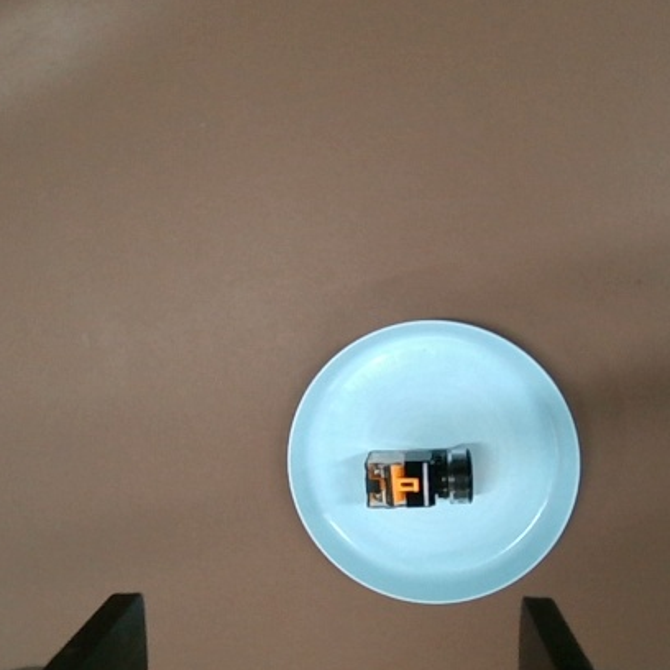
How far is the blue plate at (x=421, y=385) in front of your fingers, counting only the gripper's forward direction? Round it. I'd say 25 cm.
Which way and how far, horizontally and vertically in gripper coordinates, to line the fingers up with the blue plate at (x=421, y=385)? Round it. Go 4 cm to the right and 4 cm up.
